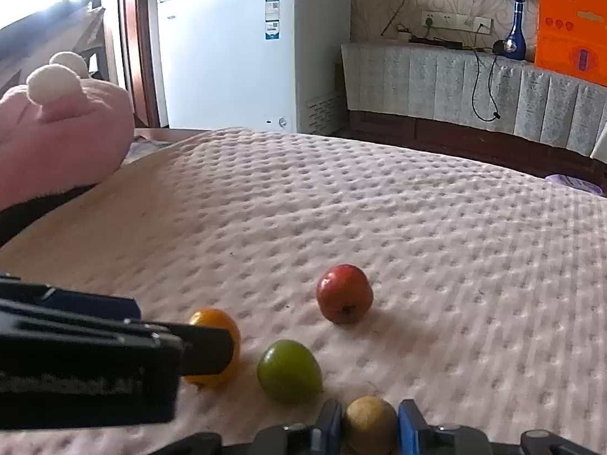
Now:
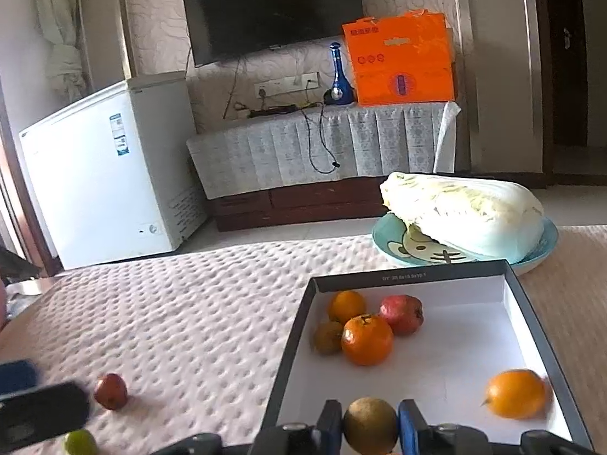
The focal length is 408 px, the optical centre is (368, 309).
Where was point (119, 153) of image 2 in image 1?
[267, 36]
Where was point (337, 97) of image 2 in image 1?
[509, 49]
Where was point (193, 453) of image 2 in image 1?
on the gripper
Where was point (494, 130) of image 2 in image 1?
out of view
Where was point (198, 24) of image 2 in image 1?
out of view
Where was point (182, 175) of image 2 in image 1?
[326, 78]
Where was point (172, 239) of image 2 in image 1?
hidden
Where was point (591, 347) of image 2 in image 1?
out of view
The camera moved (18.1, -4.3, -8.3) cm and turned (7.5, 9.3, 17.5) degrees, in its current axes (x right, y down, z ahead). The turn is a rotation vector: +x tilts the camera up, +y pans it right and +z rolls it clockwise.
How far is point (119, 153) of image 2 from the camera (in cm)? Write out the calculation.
Match in image 1: (267, 36)
Lens distortion: too large to triangulate
Depth by eye: about 149.2 cm
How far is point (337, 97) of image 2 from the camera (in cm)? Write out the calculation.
Match in image 1: (509, 49)
Lens distortion: too large to triangulate
Depth by eye: about 175.2 cm
